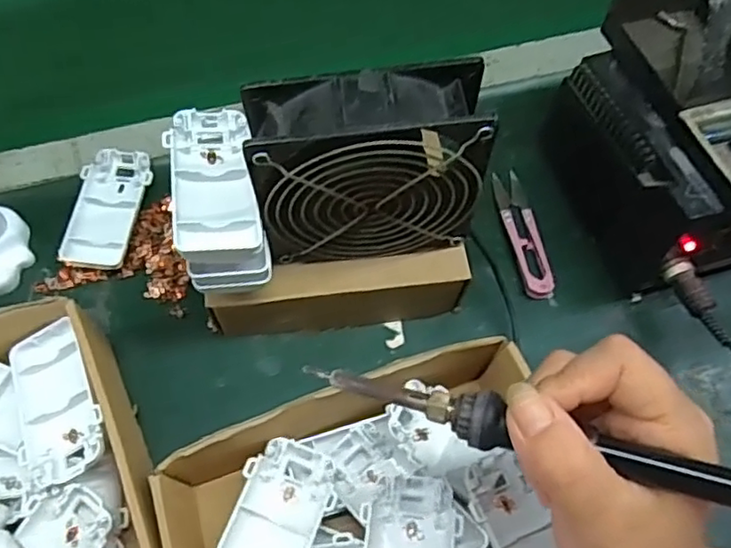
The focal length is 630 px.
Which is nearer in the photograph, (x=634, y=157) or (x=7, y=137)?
(x=634, y=157)

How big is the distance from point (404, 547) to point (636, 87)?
315mm

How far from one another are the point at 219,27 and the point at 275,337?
356 millimetres

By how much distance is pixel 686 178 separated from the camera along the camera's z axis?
1.255 ft

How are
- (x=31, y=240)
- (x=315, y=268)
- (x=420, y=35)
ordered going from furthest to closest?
(x=420, y=35) > (x=31, y=240) > (x=315, y=268)

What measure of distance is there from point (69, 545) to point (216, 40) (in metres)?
0.471

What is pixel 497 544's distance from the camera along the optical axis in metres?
0.332

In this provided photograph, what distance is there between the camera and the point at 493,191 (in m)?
0.479

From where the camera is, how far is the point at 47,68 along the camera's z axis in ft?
1.875

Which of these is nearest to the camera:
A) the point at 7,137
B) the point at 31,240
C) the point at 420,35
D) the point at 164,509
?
the point at 164,509

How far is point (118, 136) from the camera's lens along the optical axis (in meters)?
0.493

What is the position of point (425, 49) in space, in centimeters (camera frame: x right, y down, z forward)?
(5.7, -22.1, 62.9)

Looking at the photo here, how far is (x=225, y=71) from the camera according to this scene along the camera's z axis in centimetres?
60.7

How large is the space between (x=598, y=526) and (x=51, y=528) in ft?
0.913

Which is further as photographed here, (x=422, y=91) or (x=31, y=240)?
(x=31, y=240)

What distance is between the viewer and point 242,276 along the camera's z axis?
35.2cm

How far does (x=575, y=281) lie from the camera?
453 millimetres

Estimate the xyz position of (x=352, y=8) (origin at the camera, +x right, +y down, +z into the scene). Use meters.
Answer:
(-0.014, -0.265, 0.631)

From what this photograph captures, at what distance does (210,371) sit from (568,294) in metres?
0.249

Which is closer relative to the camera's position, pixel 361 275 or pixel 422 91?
pixel 422 91

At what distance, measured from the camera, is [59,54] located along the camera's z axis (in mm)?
579

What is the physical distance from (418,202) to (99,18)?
1.445 feet

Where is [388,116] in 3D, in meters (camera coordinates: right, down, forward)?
(0.010, -0.073, 0.293)
